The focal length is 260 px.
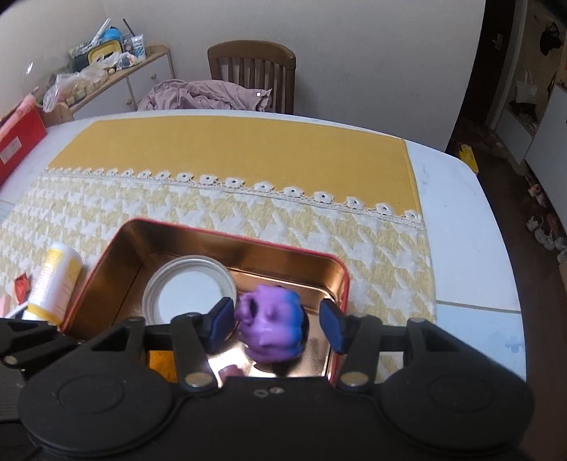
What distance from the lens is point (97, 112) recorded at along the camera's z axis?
651 mm

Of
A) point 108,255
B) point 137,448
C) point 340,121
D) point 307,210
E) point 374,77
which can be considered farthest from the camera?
point 340,121

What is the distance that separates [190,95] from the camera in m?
0.83

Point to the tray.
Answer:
[117, 254]

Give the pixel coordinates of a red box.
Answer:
(18,146)

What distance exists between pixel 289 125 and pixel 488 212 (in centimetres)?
33.2

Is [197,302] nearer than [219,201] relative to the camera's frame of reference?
Yes

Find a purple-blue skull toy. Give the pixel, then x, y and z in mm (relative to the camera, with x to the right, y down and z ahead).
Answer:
[271,324], at (-4, 50, 156)

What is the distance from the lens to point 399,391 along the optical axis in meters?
0.05

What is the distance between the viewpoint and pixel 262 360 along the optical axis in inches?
6.24

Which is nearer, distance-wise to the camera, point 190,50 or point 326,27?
point 326,27

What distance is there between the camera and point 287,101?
2.699ft

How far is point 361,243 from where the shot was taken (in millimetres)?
254

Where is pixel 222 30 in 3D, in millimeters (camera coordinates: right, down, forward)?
(-225, -866, 806)

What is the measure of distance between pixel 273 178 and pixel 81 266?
24.9 centimetres

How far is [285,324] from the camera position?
0.15 metres

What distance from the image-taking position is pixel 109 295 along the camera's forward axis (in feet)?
0.62

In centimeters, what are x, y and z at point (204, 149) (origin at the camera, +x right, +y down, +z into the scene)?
(-10.6, -13.4, 35.8)

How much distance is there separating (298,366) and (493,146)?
2.70m

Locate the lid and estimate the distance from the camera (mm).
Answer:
(189, 293), 194 mm

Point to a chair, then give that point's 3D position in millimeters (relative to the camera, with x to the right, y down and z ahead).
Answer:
(251, 66), at (-106, -708, 894)

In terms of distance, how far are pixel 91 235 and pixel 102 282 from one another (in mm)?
137
